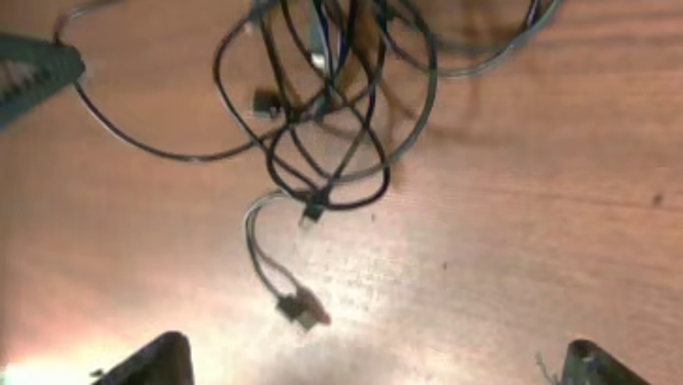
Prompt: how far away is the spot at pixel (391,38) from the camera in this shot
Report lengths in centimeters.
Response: Close to 32.4cm.

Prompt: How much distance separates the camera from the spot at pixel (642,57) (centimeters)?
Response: Maybe 23.4cm.

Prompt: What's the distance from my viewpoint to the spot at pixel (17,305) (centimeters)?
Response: Roughly 86.0cm.

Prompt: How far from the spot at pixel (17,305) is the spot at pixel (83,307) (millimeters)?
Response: About 227mm, straight-line.

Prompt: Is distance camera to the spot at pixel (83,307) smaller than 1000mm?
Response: Yes

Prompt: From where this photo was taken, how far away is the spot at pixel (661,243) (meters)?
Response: Close to 0.244m.

